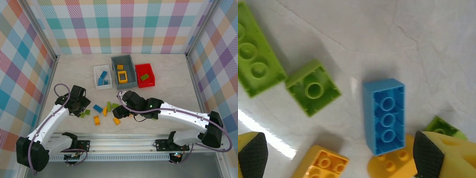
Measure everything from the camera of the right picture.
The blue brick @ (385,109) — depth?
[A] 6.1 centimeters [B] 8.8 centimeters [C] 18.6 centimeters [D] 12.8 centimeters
[C] 18.6 centimeters
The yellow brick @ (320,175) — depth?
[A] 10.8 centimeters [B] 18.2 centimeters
[B] 18.2 centimeters
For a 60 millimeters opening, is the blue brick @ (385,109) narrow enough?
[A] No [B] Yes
[B] Yes
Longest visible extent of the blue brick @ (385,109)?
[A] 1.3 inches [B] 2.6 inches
[B] 2.6 inches
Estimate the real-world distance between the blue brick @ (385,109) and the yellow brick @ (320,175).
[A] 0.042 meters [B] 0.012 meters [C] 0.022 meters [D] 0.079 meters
[D] 0.079 meters
